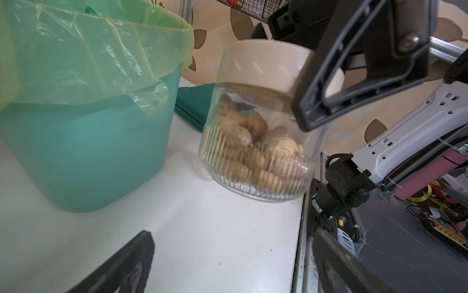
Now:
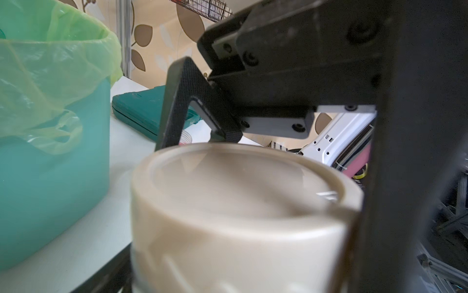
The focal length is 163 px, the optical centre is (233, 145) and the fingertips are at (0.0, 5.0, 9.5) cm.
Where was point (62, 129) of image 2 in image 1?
[156, 94]
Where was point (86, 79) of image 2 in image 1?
[171, 61]
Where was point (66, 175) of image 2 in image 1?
[141, 143]
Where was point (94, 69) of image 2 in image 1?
[177, 53]
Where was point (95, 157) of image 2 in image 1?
[160, 133]
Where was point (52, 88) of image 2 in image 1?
[152, 63]
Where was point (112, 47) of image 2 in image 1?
[189, 36]
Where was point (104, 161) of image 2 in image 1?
[165, 139]
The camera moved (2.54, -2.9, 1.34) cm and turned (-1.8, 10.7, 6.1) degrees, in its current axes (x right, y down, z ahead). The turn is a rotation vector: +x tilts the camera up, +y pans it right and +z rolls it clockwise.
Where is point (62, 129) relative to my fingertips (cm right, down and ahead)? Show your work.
Same point in image 1: (156, 94)
Lens distortion: small
With the camera's turn undone = (156, 94) rotated by (1.8, -10.7, -6.1) degrees = (107, 93)
Parallax in x = 107 - 62 = 45 px
Pixels from centre = 107 - 233 = -126 px
Depth = (focal length * move right - pixels from centre * move ahead) / parallax = (163 * 2.54 - (-126) * 1.34) / 45 = (414.02 - (-168.84)) / 45 = 582.86 / 45 = 13.0 cm
Right of the camera = (x - centre x) * depth / focal length = (62 - 233) * 13.0 / 163 = -13.6 cm
Down from the camera = (y - centre y) * depth / focal length = (129 - 145) * 13.0 / 163 = -1.3 cm
From the fingertips = (right, down, depth) - fingertips = (-13.6, -1.3, 13.0) - (0.0, 5.0, 9.5) = (-13.6, -6.3, 3.5) cm
Between the fingers? no
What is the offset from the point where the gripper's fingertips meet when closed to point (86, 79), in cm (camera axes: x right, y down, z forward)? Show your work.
Same point in image 1: (171, 61)
Lens distortion: small
With the camera's turn undone = (171, 61) rotated by (1.8, -10.7, -6.1) degrees = (121, 55)
Parallax in x = 121 - 86 = 35 px
Pixels from centre = 121 - 233 = -112 px
Depth = (focal length * move right - pixels from centre * move ahead) / parallax = (163 * 2.54 - (-112) * 1.34) / 35 = (414.02 - (-150.08)) / 35 = 564.1 / 35 = 16.1 cm
Right of the camera ≈ -14.5 cm
Down from the camera ≈ -6.1 cm
From the fingertips = (right, down, depth) - fingertips = (-14.5, -6.1, 16.1) - (0.0, 5.0, 9.5) = (-14.5, -11.1, 6.6) cm
Between the fingers? no
